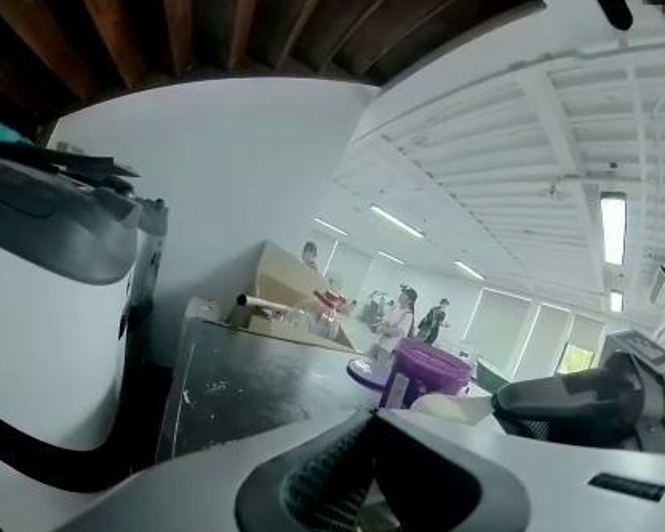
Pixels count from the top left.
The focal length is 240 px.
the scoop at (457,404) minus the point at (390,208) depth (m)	-4.14
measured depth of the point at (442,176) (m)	2.65
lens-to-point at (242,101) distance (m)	1.30
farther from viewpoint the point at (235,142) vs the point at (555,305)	point at (555,305)
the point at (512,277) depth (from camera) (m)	4.09
